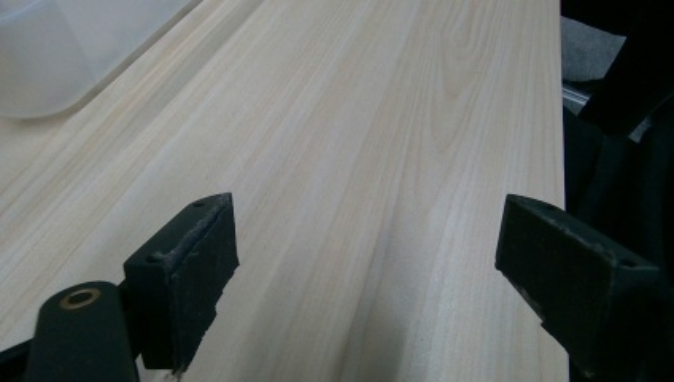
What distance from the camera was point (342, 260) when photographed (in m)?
0.142

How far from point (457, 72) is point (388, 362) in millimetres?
170

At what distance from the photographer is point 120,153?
0.488 feet

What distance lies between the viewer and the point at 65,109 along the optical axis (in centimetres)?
15.5

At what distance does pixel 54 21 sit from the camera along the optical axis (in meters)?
0.121

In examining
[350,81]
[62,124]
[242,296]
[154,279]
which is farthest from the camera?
[350,81]

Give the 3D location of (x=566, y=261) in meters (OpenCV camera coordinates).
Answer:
(0.049, 0.015, 0.072)

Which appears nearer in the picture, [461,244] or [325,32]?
[461,244]

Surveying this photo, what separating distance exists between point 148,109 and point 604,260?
17.8 centimetres

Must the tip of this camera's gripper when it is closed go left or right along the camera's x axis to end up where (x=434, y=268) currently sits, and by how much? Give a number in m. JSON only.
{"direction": "right", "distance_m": 0.032}

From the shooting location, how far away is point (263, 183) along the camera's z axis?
0.502 feet

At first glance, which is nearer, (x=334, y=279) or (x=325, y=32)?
(x=334, y=279)

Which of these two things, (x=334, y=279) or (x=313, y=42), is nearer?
(x=334, y=279)

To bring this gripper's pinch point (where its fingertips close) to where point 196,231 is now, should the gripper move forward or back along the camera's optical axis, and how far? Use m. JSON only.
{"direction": "back", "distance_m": 0.040}

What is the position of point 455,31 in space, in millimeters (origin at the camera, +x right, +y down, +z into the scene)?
(81, -109, 234)

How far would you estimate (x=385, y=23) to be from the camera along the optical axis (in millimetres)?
226

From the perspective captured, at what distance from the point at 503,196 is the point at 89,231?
0.597 ft

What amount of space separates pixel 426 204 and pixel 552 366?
0.080 meters

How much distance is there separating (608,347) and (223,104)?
16.8cm

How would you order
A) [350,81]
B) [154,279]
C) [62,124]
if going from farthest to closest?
[350,81], [62,124], [154,279]

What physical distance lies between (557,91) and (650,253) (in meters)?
0.119

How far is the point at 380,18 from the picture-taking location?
22.7 cm

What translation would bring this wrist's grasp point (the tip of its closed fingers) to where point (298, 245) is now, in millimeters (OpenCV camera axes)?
(-26, 15, 28)

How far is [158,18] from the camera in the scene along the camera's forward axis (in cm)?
17.7

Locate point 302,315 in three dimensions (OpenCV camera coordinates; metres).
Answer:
(-0.013, 0.046, 0.129)

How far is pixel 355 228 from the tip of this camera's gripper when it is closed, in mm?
37

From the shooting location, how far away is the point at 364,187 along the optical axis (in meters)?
0.161
